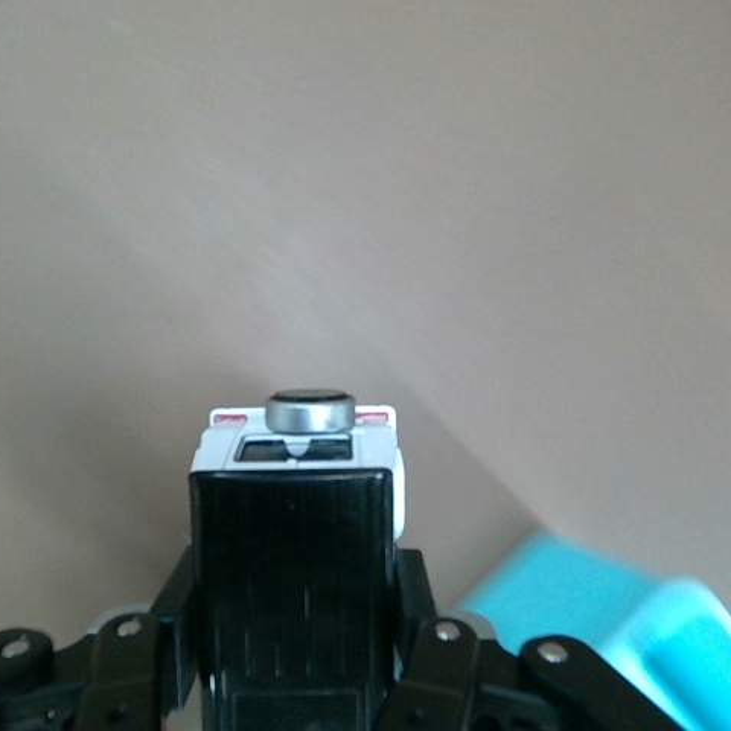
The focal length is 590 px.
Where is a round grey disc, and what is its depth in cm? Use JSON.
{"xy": [311, 410], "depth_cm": 13.1}
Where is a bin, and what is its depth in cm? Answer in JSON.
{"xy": [648, 640], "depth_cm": 20.0}
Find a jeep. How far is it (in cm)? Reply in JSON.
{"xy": [221, 446], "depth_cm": 12.9}
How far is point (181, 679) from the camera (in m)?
0.127
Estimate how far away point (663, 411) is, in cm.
30.6
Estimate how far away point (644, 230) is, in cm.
30.2
